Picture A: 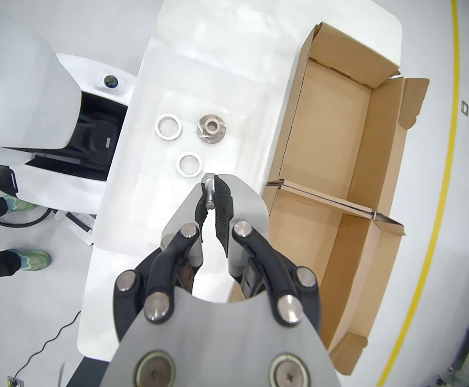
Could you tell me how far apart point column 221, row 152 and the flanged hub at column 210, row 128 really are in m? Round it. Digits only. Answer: 0.05
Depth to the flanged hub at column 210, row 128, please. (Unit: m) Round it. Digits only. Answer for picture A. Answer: 0.34
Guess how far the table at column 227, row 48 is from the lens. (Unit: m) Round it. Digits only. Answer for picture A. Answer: 0.35
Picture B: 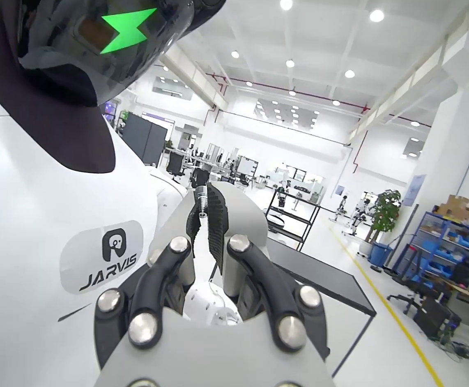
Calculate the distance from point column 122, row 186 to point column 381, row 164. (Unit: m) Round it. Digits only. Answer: 8.09
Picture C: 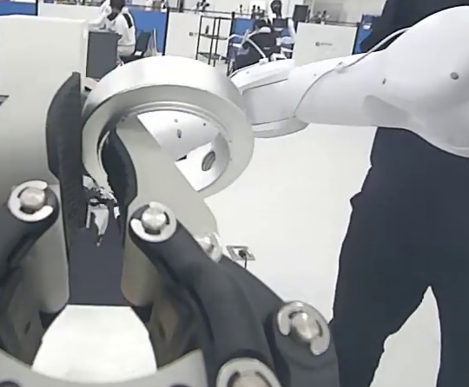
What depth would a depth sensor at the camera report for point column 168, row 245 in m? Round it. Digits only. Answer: 0.09
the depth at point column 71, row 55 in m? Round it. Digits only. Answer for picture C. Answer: 1.10
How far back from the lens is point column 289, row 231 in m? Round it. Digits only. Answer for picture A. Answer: 0.38
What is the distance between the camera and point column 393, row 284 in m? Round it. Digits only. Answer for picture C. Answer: 1.12
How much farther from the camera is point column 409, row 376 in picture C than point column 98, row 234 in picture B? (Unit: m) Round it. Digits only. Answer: 1.72
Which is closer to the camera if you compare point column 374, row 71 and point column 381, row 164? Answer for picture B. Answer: point column 374, row 71
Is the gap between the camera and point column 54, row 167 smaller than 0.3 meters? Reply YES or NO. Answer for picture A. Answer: NO.
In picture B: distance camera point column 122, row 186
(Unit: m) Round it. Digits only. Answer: 0.22
